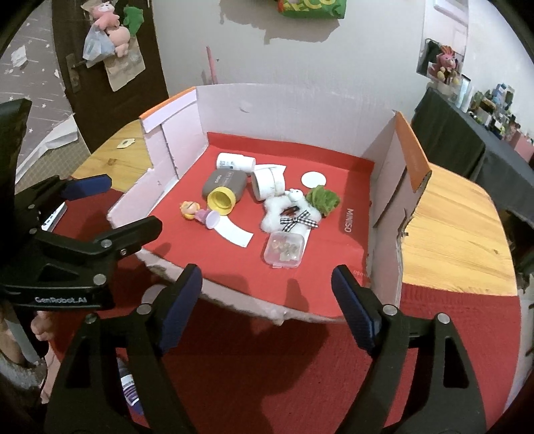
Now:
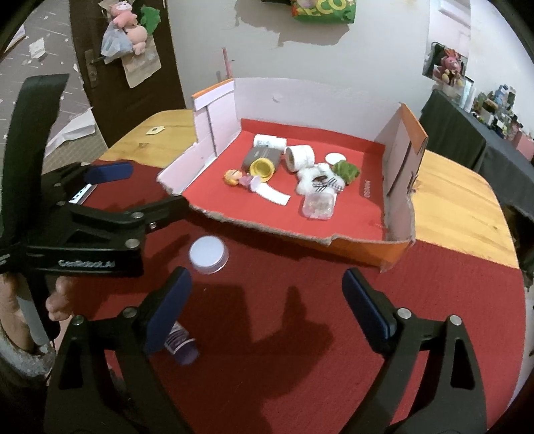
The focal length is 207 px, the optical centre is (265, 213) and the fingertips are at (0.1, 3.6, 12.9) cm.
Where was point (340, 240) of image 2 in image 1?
[294, 320]
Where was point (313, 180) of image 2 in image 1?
[282, 214]
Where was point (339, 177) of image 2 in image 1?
[314, 209]
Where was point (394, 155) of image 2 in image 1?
[385, 175]
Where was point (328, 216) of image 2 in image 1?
[296, 262]
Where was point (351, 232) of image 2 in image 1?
[321, 288]
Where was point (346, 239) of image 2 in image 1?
[303, 318]
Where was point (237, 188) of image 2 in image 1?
[194, 223]
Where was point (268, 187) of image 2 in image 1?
[229, 222]
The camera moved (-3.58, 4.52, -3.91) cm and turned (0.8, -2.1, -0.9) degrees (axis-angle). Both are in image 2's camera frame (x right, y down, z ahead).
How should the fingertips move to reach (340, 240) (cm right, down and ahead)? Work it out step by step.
Match in image 1: (294, 320)
Lens distortion: too large to triangulate
Depth ≈ 15.1 cm
Right of the camera ≈ 5.8 cm
Down from the camera ≈ 2.1 cm
Offset = (right, down, depth) - fingertips = (5.8, 2.1, 15.1) - (0.1, 3.6, 12.9) = (5.7, -1.5, 2.2) cm
Would the fingertips close on that exact spot? no
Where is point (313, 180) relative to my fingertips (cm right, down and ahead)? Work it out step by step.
Match in image 1: (282, 214)
Lens distortion: small
Corrected for the turn = (282, 214) rotated by (-0.8, 2.1, 0.9) degrees = (290, 217)
Parallax in y = 217 - 180 = 37 px
Pixels from centre = 217 - 213 = 4 px
Depth = (focal length × move down - pixels from centre × move ahead) / parallax = (207 × 4.52 - 4 × (-3.91)) / 37 = (935.64 - (-15.64)) / 37 = 951.28 / 37 = 25.7 cm
Right of the camera ≈ 6.2 cm
Down from the camera ≈ -4.1 cm
Offset = (right, down, depth) - fingertips = (6.2, -4.1, 25.7) - (0.1, 3.6, 12.9) = (6.1, -7.7, 12.8) cm
Would the fingertips close on that exact spot? no
